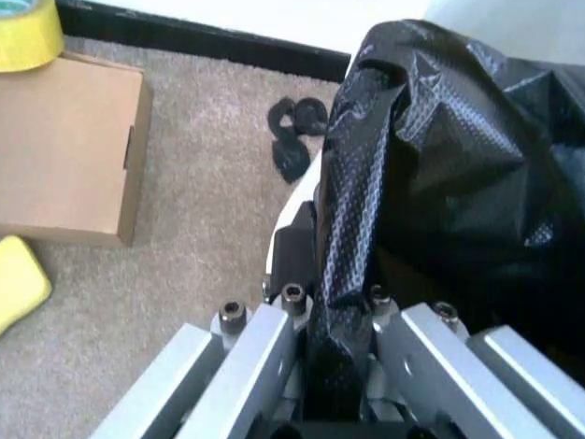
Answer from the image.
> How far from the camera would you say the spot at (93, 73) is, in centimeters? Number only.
40.8
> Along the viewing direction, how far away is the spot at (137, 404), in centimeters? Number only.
6.3
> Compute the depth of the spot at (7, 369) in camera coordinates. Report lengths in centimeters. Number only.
34.6
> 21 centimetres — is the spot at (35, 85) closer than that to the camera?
no
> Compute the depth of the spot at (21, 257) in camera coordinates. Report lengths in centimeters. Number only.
35.2
